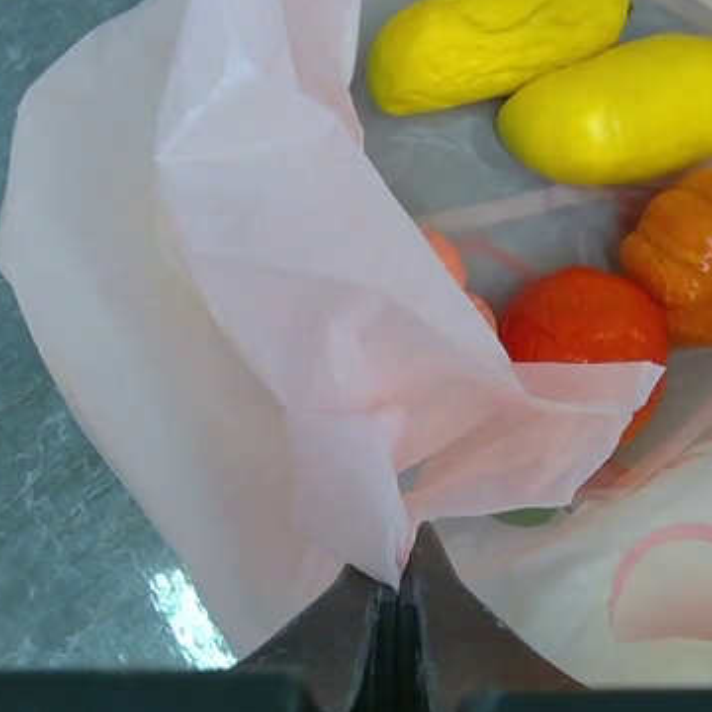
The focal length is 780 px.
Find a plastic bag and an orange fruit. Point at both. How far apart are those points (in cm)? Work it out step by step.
Plastic bag: pixel (260, 230), depth ≈ 9.8 cm
Orange fruit: pixel (576, 317), depth ≈ 31.2 cm
Gap across the image ≈ 8.9 cm
Depth gap = 31.2 - 9.8 = 21.4 cm
Straight-line distance = √(gap across the image² + depth gap²) = √(8.9² + 21.4²) = 23.2 cm
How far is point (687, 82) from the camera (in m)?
0.330
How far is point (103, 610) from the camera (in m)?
0.338
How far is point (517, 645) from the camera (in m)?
0.089
